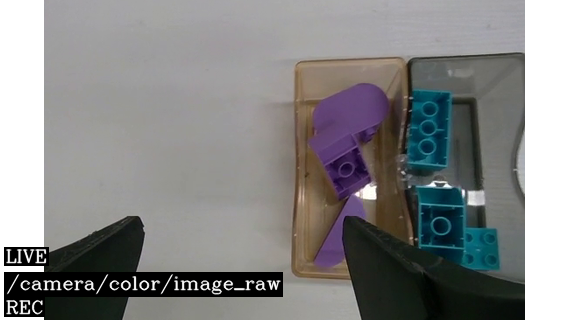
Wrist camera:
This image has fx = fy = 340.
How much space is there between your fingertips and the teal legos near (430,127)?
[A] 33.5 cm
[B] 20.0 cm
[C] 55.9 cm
[B] 20.0 cm
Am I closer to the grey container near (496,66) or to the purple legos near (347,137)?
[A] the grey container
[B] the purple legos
[B] the purple legos
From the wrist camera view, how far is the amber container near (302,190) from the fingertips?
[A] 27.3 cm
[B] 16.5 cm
[B] 16.5 cm
